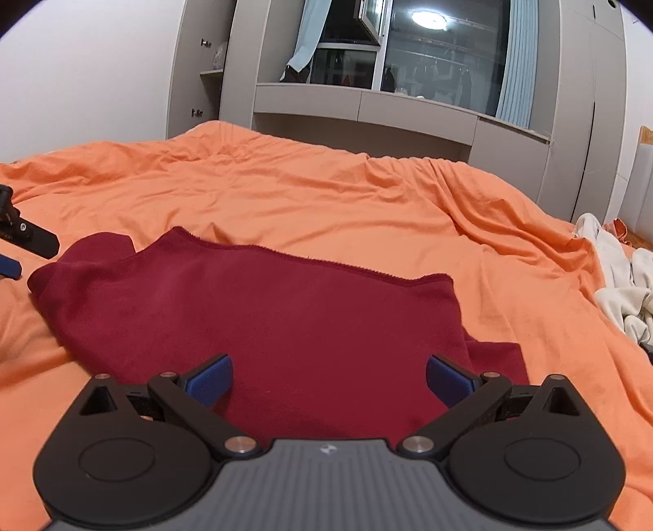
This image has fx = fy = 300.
is the point at <105, 354> nearer to camera compared to the point at <540, 117>
(A) Yes (B) No
A
Say whether the point at <472, 175> is located less than 1.6 ft from the camera that shot this.
(A) No (B) Yes
A
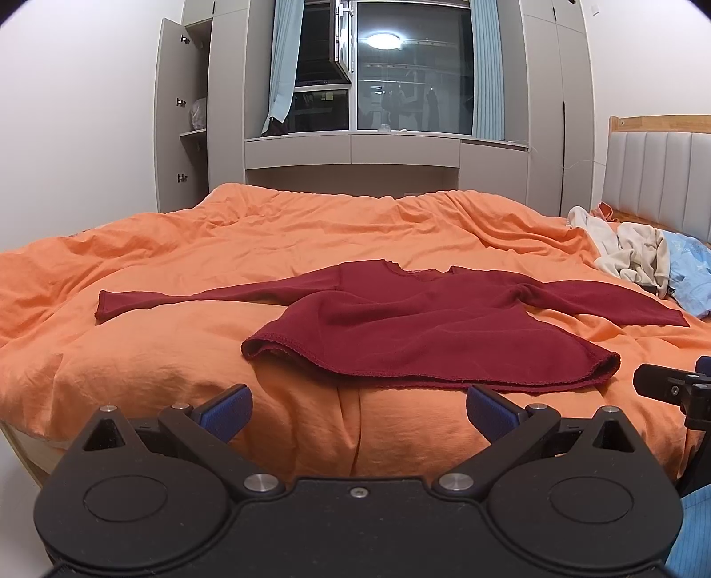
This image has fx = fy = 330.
is the point at <224, 522> nearer to camera compared to the point at <603, 384>
(A) No (B) Yes
B
Say whether the point at <272, 103> is located less than 10 ft from the camera that shot this.
(A) No (B) Yes
B
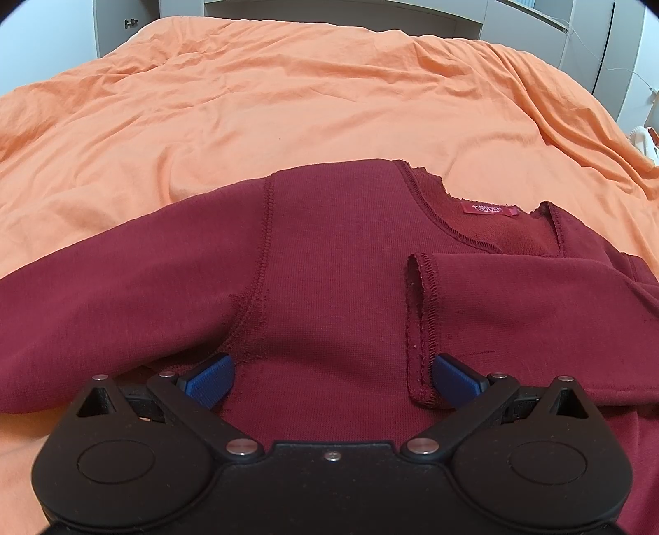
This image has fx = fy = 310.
is the point at <134, 365> nearer to camera compared to the point at <181, 197>
(A) Yes (B) No
A
Say whether the point at <482, 465> is located less than 0.08 ft from the camera that shot this.
(A) Yes (B) No
B
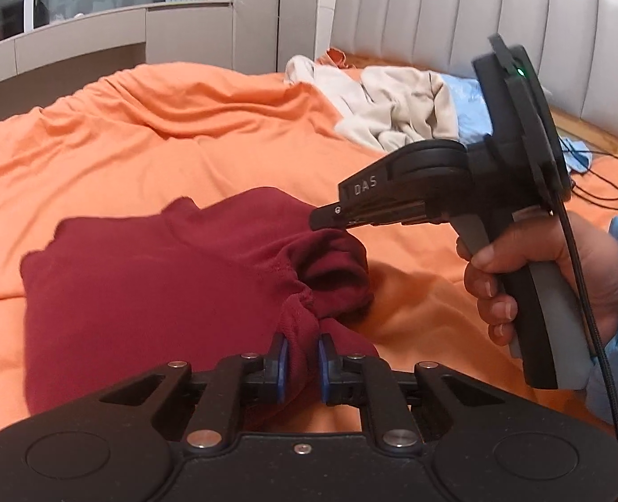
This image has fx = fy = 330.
is the point at <78, 26> nearer to camera compared to the point at <202, 84>
(A) No (B) Yes
A
Say whether the point at <529, 371> is located less than 0.7 ft from the camera that shot this.
(A) Yes (B) No
A
